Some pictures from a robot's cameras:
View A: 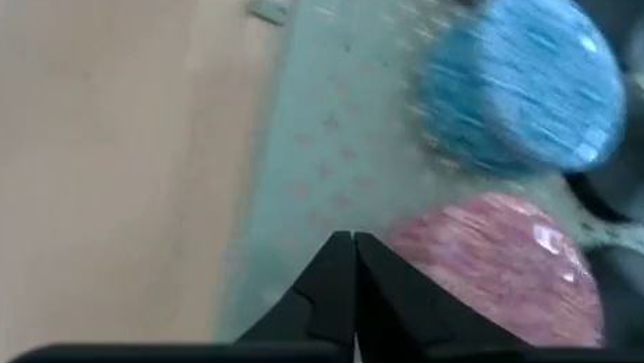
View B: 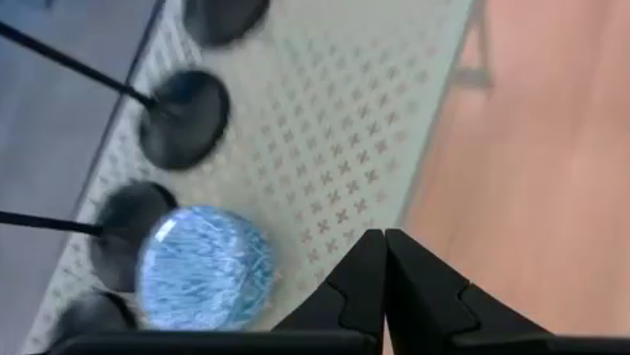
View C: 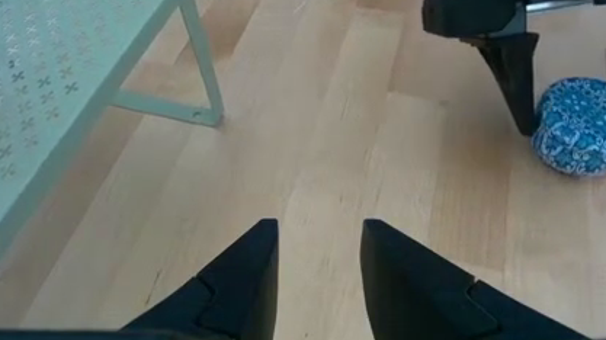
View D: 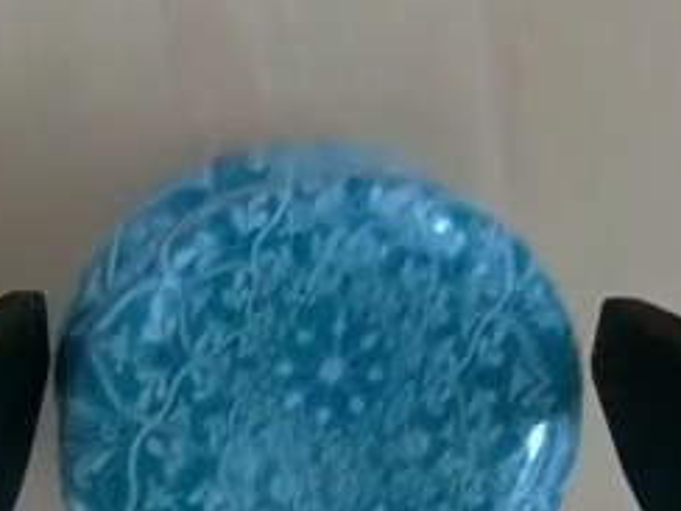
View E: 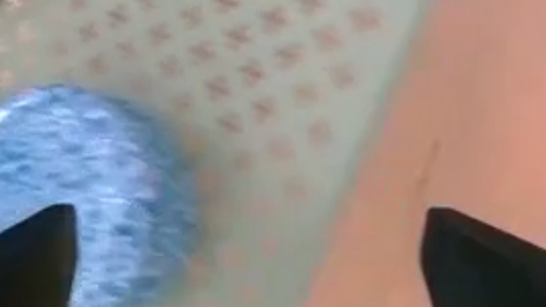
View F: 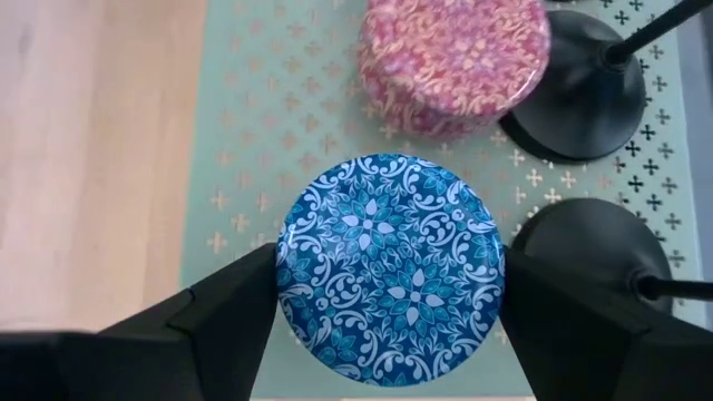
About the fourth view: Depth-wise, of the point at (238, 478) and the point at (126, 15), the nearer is the point at (238, 478).
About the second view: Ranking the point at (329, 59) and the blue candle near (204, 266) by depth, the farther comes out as the point at (329, 59).
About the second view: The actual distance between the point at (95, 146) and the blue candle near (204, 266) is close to 187.9 cm.
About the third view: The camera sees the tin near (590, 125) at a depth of 31.0 cm.
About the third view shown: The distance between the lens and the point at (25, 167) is 18.9 cm.
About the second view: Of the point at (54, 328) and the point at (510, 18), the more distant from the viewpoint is the point at (510, 18).
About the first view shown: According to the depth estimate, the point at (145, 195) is 24.8 cm from the camera.
